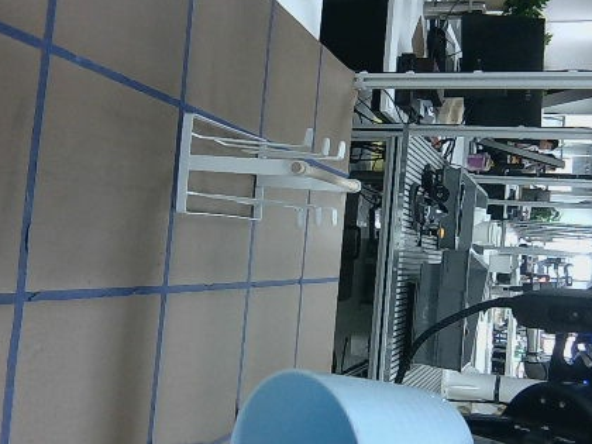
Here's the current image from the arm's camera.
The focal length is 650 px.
Which of the point at (157, 382) or the point at (413, 38) is the shorter distance from the camera? Tell me briefly.

Should be the point at (157, 382).

Which of the point at (75, 90) or the point at (268, 6) is the shorter distance from the camera? Tell me briefly.

Should be the point at (75, 90).

Which of the point at (34, 14) or the point at (288, 131) is the shorter distance from the camera? Tell me briefly.

Should be the point at (34, 14).

For the log: distance between the point at (268, 6) and the point at (281, 360)? Tell me briefly.

roughly 62.8cm

What depth does the camera see the point at (281, 360) at? Answer in a sentence.

It's 122.5cm away.

Length of the straight line joining the point at (288, 131) and the point at (413, 38)? Tell me briefly.

About 141.5cm.

Roughly how far is the point at (34, 14) from the point at (75, 90) in the actual scene? Tell me briefly.

Somewhere around 8.3cm.

